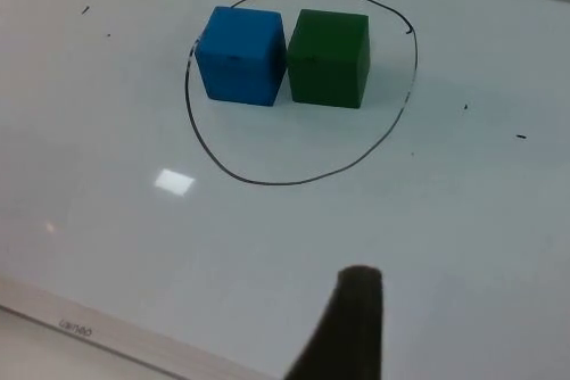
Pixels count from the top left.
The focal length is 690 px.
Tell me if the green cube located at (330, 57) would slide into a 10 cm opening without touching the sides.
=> yes
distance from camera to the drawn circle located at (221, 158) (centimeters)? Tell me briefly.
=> It's roughly 48.1 cm from the lens.
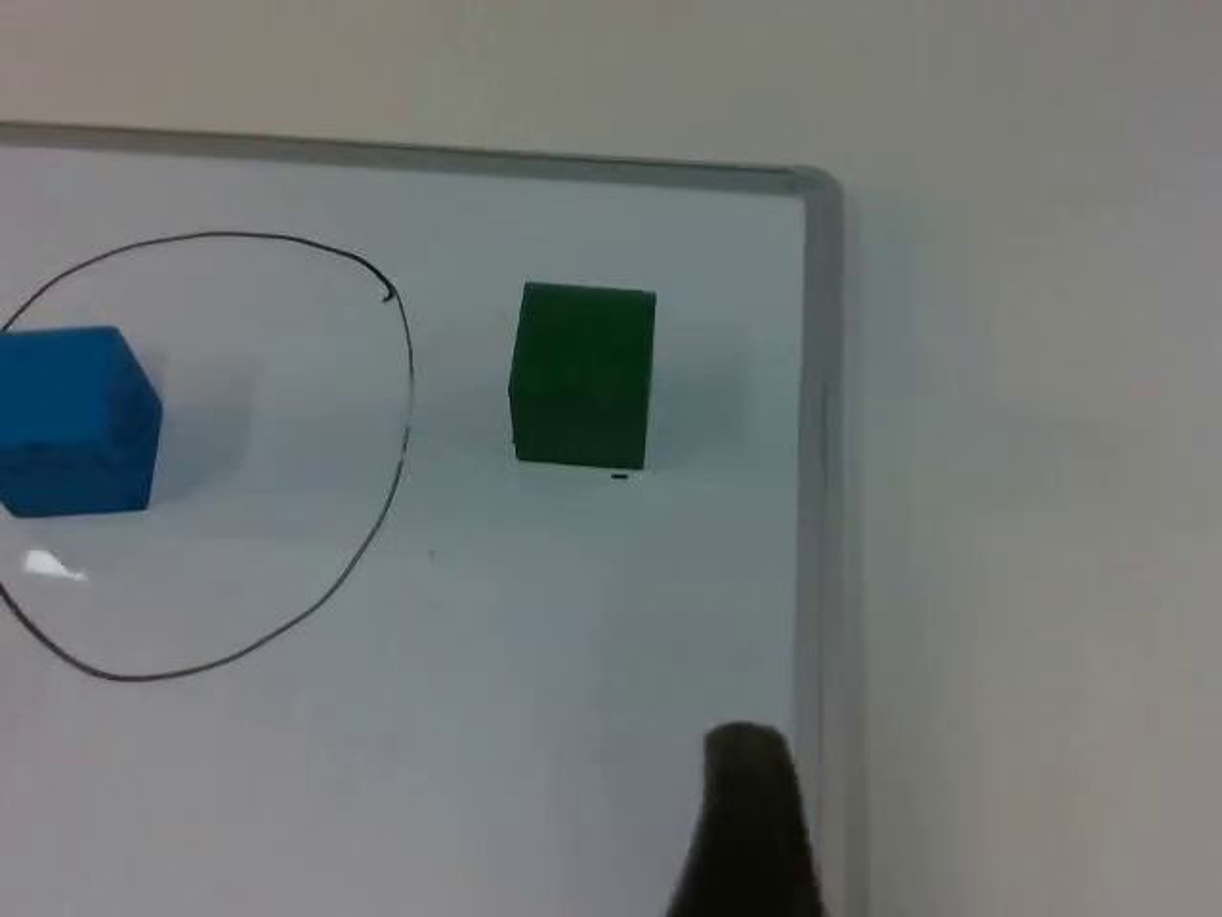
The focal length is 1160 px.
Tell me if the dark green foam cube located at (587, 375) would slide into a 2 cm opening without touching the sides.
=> no
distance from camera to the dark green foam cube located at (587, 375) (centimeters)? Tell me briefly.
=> It's roughly 41.4 cm from the lens.
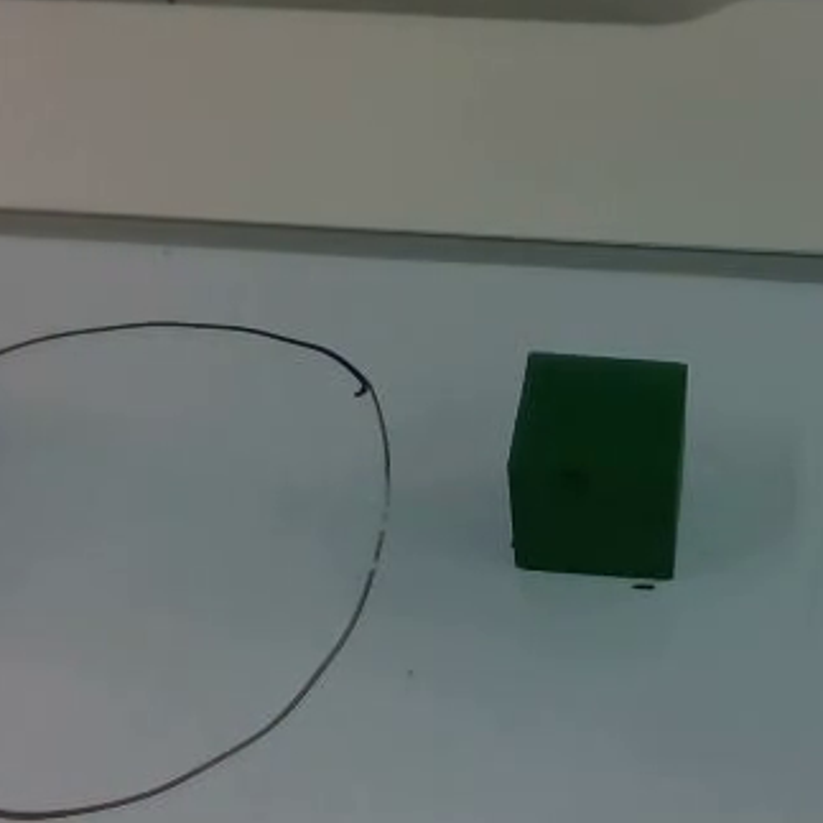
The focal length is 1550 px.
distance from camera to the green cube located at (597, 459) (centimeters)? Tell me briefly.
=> It's roughly 45.3 cm from the lens.
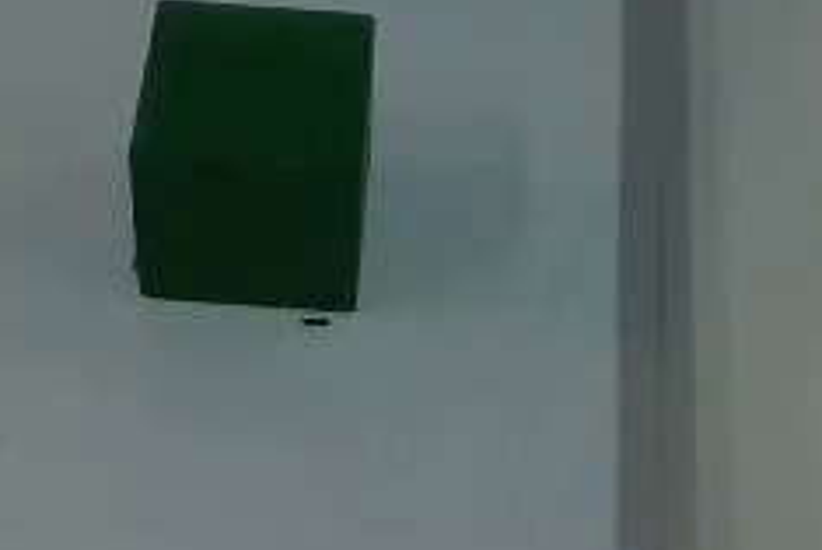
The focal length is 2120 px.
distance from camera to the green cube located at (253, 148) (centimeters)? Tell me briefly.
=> It's roughly 45.4 cm from the lens.
